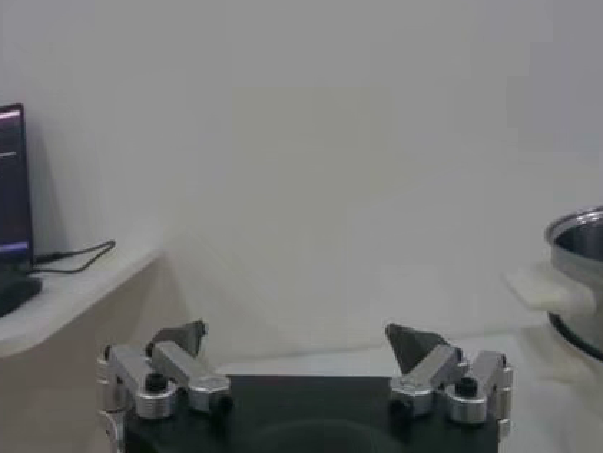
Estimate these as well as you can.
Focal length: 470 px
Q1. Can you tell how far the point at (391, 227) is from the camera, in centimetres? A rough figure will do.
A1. 72

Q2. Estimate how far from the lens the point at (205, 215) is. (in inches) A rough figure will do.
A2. 29

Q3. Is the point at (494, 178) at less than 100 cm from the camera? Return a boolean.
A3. True

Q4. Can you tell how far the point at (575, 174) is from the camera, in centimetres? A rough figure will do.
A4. 69

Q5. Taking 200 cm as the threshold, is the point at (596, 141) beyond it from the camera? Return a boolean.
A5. False

